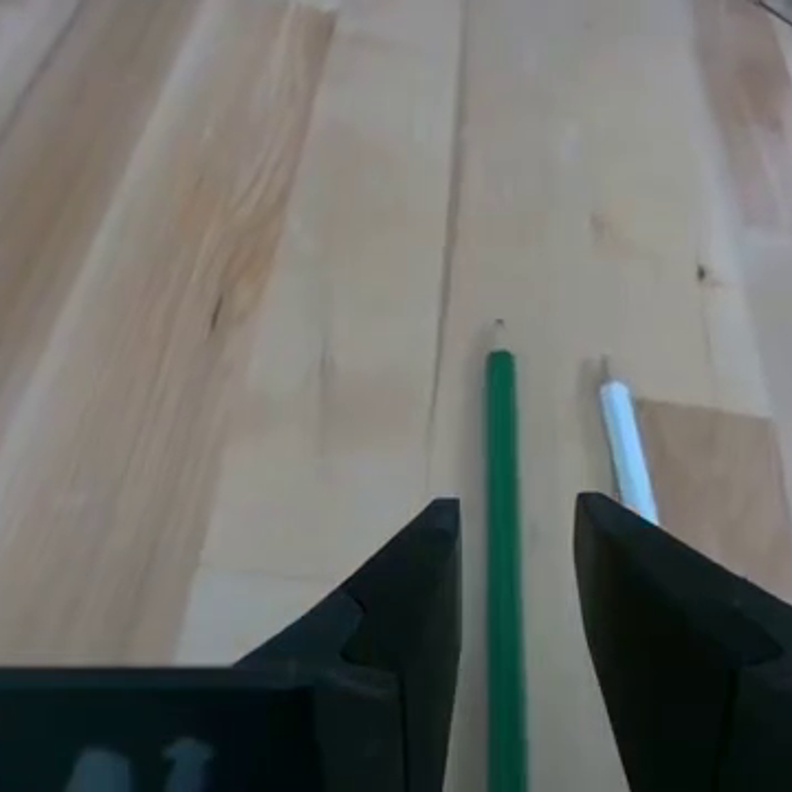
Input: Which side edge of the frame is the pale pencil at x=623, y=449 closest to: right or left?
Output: Right.
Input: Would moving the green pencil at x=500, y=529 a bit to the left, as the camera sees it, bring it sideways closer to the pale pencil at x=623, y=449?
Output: No.
